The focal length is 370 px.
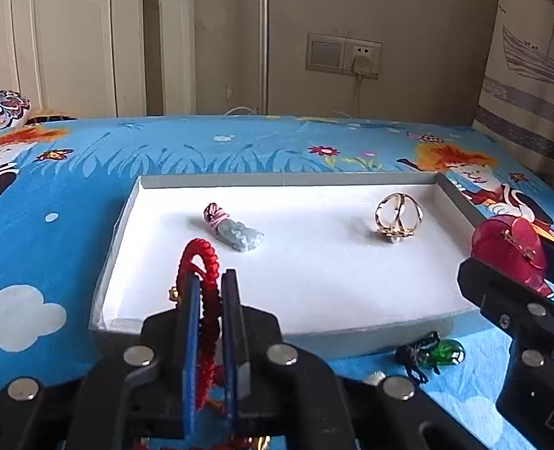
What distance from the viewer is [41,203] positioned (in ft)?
1.006

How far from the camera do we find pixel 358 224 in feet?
1.040

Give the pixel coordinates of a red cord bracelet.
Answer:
(200, 260)

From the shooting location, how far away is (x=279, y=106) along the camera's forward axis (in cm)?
87.4

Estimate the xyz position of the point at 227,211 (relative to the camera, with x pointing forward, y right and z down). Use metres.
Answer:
(0.310, -0.041, -0.012)

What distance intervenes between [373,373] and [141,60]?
0.835 meters

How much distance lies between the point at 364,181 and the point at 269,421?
0.965ft

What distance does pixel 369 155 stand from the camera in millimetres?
460

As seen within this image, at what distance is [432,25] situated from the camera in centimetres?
74.3

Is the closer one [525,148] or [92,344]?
[92,344]

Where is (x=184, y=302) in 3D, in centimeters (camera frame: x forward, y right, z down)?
(10.2, -2.5, 2.2)

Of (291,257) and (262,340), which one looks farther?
(291,257)

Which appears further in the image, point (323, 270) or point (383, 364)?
point (323, 270)

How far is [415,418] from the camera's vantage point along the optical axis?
0.066 meters

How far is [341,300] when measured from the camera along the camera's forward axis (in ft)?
0.805

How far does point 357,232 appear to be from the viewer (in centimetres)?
30.7

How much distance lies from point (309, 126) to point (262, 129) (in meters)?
0.072

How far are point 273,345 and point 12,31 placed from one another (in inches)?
43.04
